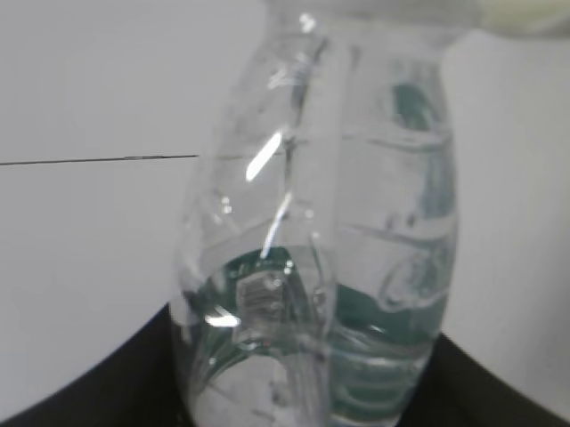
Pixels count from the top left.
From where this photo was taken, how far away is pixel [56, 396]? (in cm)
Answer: 7.3
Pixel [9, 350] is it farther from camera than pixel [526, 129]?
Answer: Yes.
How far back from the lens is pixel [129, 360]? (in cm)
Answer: 8.4
